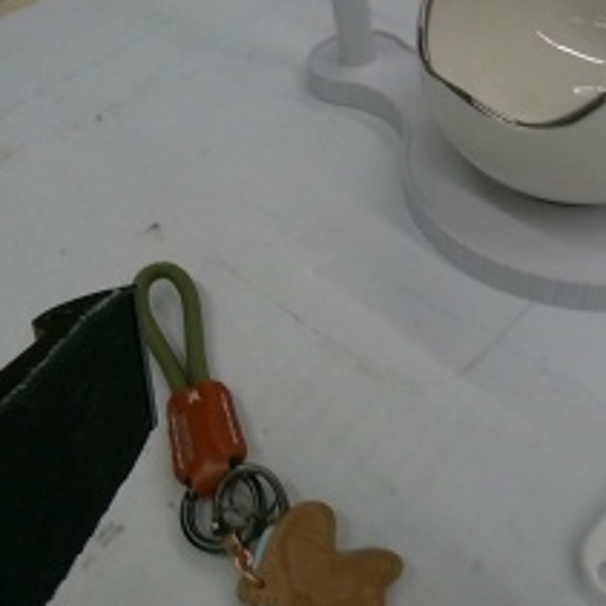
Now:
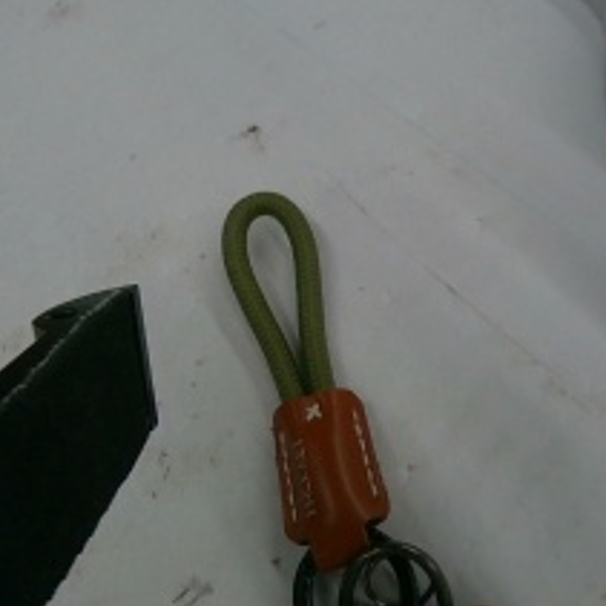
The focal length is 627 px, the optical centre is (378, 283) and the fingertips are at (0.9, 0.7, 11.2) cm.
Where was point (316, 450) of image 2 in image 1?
[195, 420]
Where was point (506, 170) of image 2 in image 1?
[334, 237]
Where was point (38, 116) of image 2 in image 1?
out of view
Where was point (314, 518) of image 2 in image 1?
[193, 462]
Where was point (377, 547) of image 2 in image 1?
[235, 470]
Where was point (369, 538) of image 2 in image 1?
[230, 469]
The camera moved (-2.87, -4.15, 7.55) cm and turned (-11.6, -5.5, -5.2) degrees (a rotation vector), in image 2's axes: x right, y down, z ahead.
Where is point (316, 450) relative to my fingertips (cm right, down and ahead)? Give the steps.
Match in image 1: (195, 420)
Lens distortion: small
Corrected for the turn = (195, 420) rotated by (11.6, 5.5, 5.2) degrees = (256, 276)
Shift in y = 276 − 450 = -174 px
Pixels from centre = 276 − 283 = -7 px
Depth = (focal length × move down − pixels from centre × move ahead) ÷ shift = (627 × (-4.15) − (-7) × 7.55) ÷ (-174) = (-2602.05 − (-52.85)) ÷ (-174) = -2549.2 ÷ (-174) = 14.7 cm
Right of the camera = (x − centre x) × depth ÷ focal length = (316 − 378) × 14.7 ÷ 627 = -1.5 cm
Down from the camera = (y − centre y) × depth ÷ focal length = (450 − 283) × 14.7 ÷ 627 = 3.9 cm
From the fingertips = (right, down, depth) − fingertips = (-1.5, 3.9, 14.7) − (0.9, 0.7, 11.2) = (-2.4, 3.2, 3.5) cm
Is that point where the fingertips would close? no
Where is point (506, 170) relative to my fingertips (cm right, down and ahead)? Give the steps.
Match in image 1: (334, 237)
Lens distortion: small
Corrected for the turn = (334, 237) rotated by (11.6, 5.5, 5.2) degrees = (404, 105)
Shift in x = 404 − 506 = -102 px
Pixels from centre = 404 − 378 = 26 px
Depth = (focal length × move right − pixels from centre × move ahead) ÷ shift = (627 × (-2.87) − 26 × 7.55) ÷ (-102) = (-1799.49 − 196.3) ÷ (-102) = -1995.79 ÷ (-102) = 19.6 cm
Right of the camera = (x − centre x) × depth ÷ focal length = (506 − 378) × 19.6 ÷ 627 = 4.0 cm
Down from the camera = (y − centre y) × depth ÷ focal length = (170 − 283) × 19.6 ÷ 627 = -3.5 cm
From the fingertips = (right, down, depth) − fingertips = (4.0, -3.5, 19.6) − (0.9, 0.7, 11.2) = (3.1, -4.2, 8.4) cm
Is that point where the fingertips would close? no
